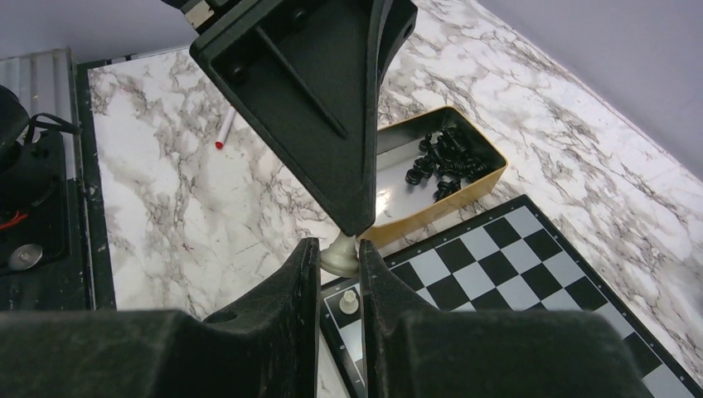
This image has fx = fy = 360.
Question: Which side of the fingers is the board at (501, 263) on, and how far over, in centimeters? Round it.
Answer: Right: 16 centimeters.

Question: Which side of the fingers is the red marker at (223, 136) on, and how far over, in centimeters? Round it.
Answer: Left: 17 centimeters.

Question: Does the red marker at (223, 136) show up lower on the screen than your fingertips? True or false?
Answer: False.

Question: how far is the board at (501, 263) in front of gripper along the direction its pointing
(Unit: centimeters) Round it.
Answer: 11 centimeters.

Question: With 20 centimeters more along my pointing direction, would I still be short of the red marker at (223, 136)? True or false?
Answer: True.

